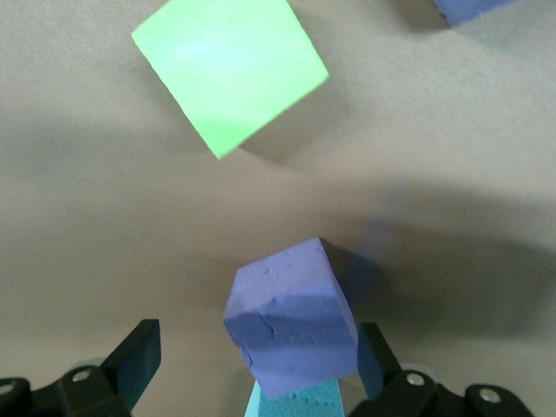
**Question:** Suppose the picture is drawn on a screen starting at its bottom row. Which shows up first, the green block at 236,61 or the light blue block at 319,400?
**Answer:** the light blue block

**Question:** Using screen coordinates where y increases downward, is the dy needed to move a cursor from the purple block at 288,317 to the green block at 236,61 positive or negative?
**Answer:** negative

